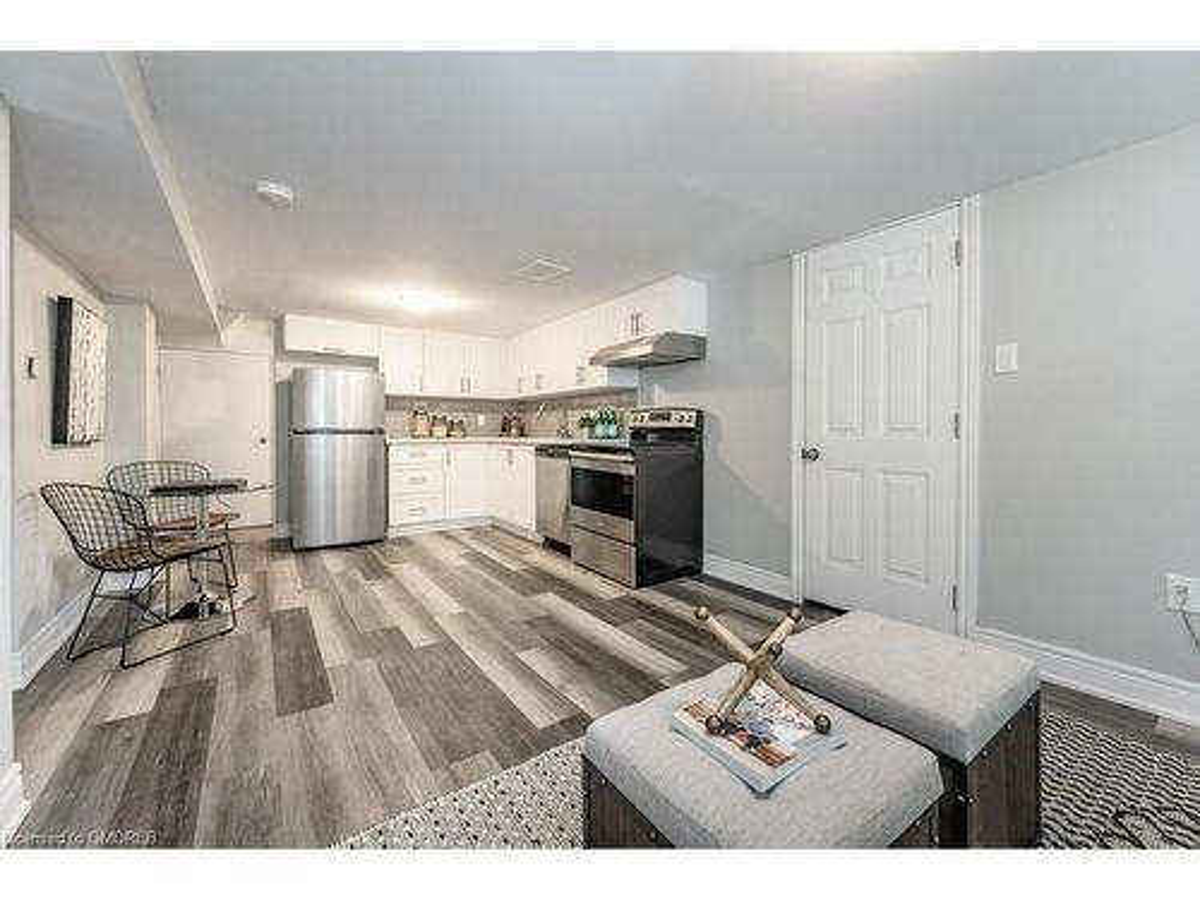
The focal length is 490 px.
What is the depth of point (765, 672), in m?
0.971
